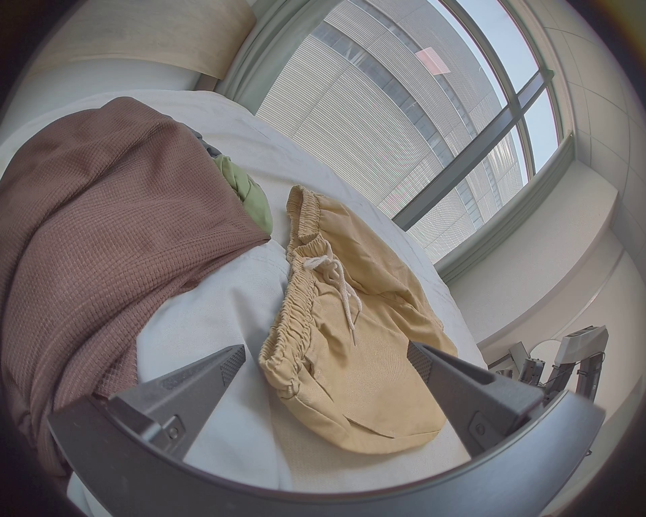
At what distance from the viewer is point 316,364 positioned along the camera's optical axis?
4.62 inches

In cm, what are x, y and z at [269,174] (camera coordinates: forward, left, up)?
(34.0, 11.3, 17.9)

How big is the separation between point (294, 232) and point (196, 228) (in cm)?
14.0

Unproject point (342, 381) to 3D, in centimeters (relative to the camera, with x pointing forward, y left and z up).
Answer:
(15.3, -2.0, -12.3)

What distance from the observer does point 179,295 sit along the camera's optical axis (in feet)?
0.27

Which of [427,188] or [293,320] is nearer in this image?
[293,320]

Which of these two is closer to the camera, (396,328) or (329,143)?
(396,328)

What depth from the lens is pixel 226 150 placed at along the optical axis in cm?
29.0

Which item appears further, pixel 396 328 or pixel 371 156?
pixel 371 156

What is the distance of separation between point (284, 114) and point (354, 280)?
1.08 meters

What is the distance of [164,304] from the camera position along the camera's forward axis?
0.246 feet

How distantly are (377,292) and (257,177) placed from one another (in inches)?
11.83

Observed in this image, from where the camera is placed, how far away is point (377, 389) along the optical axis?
0.18m

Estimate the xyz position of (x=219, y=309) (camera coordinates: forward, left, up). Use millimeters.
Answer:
(90, 60, -29)

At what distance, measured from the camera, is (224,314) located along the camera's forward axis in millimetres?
91

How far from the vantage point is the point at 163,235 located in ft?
0.27

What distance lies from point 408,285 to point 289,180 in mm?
368

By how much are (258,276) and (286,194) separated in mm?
255

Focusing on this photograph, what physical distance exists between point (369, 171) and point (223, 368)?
132.1 cm

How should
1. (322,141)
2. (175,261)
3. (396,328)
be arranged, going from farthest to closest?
(322,141) > (396,328) > (175,261)

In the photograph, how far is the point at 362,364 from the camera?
0.19 m

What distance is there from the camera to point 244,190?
0.17 meters

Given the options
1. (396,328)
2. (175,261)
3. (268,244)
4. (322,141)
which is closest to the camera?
(175,261)
